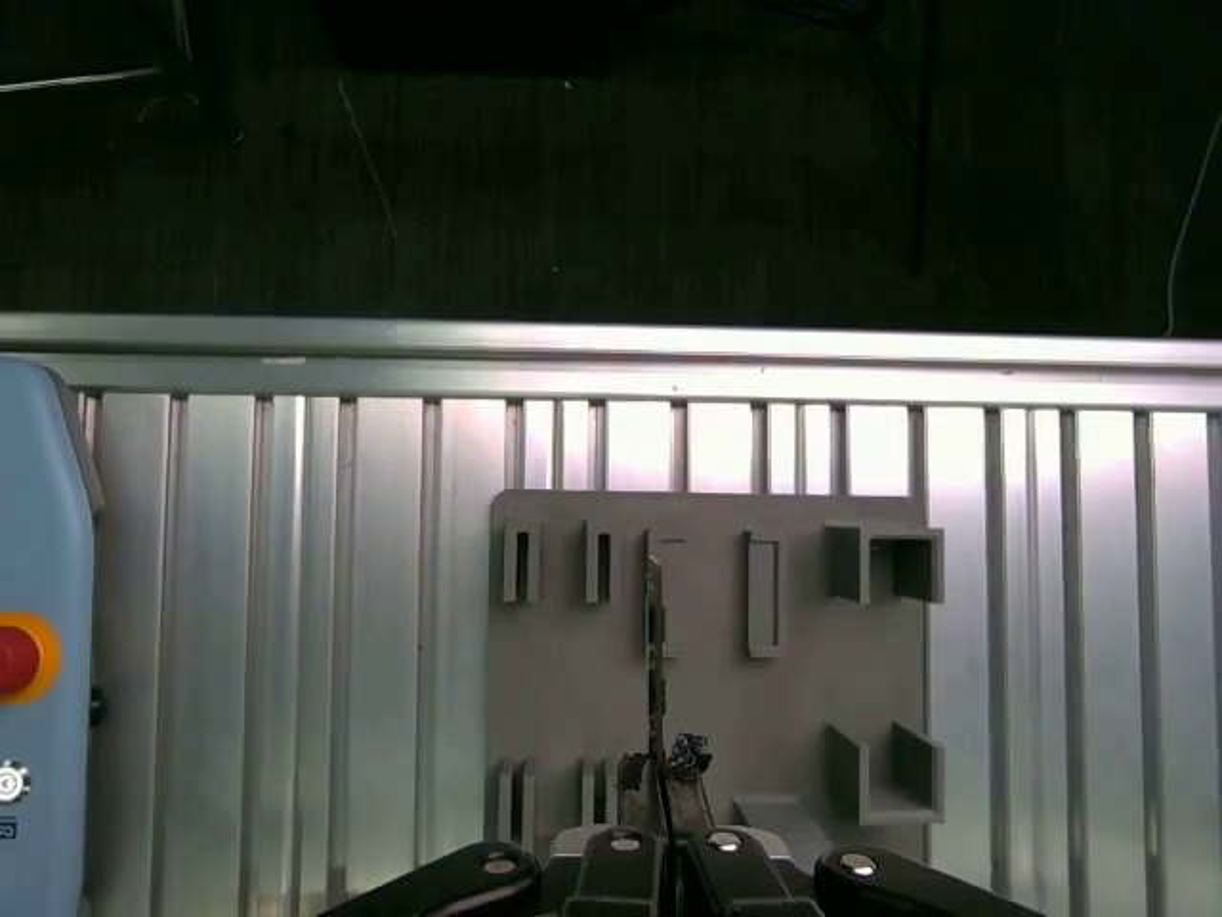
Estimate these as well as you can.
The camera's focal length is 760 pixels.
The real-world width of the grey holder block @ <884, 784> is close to 5cm.
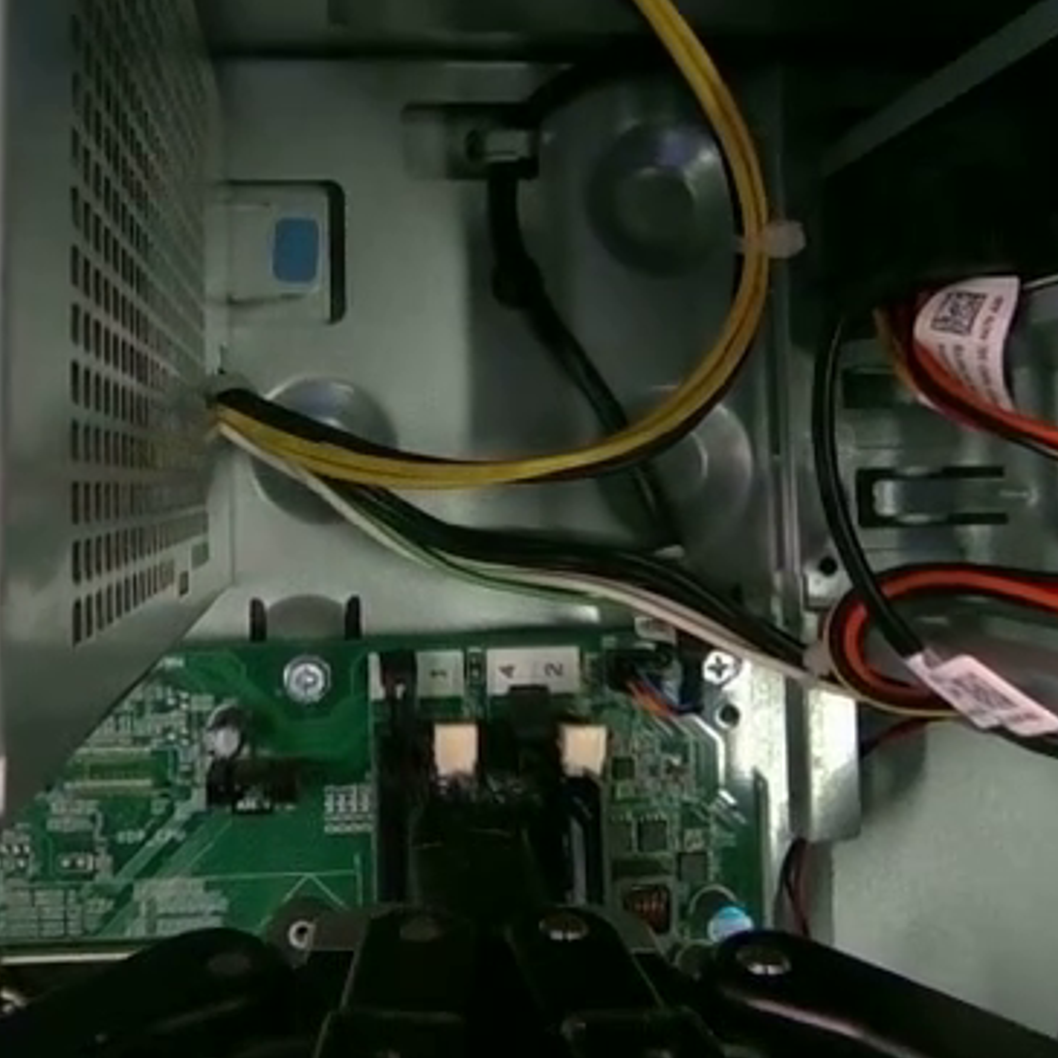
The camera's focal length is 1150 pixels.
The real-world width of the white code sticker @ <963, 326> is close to 1cm.
